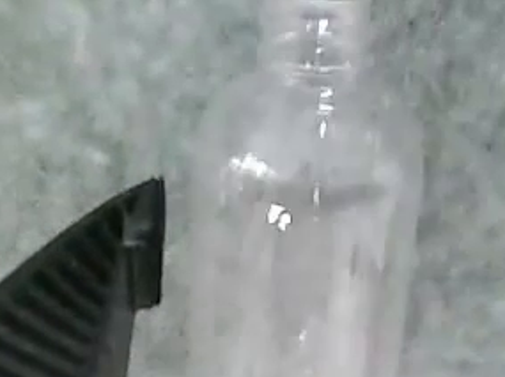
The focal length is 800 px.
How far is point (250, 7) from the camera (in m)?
0.158
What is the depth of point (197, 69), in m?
0.163
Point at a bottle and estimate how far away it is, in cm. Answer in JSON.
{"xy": [307, 169], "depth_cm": 15.2}
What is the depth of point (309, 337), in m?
0.166
